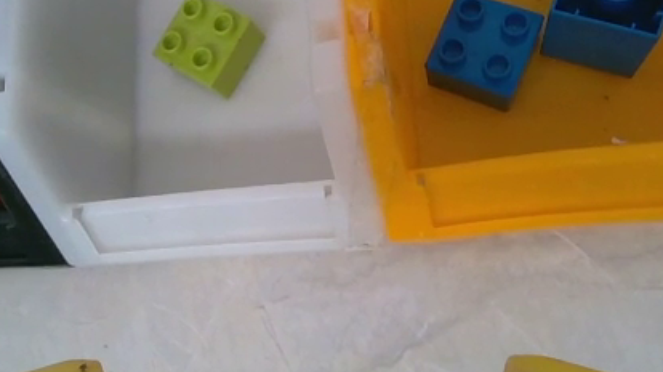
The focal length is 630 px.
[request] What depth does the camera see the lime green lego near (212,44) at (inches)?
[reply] Looks like 9.9 in.
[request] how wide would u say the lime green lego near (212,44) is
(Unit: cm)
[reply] 3.6 cm, roughly.
